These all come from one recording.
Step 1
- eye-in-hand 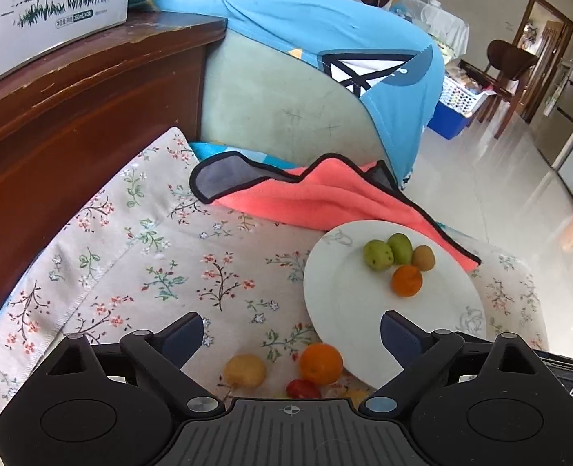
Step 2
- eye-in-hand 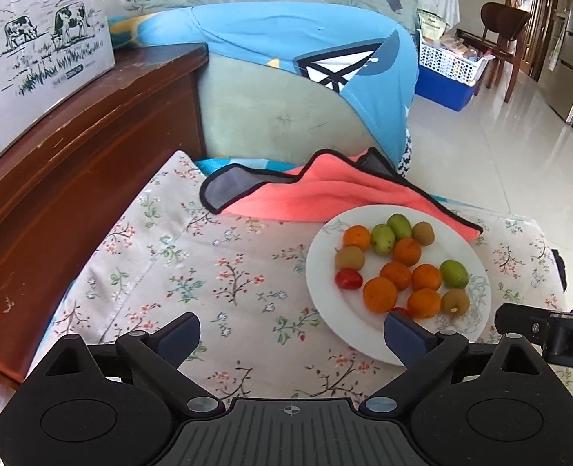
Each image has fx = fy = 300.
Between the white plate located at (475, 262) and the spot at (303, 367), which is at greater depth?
The white plate located at (475, 262)

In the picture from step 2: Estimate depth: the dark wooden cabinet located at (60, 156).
8.2 in

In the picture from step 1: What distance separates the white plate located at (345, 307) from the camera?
10.4 in

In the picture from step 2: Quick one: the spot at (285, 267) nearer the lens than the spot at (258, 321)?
Nope

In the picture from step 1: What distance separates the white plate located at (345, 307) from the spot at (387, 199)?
5.9 in

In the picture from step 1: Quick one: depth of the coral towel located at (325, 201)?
13.2 in

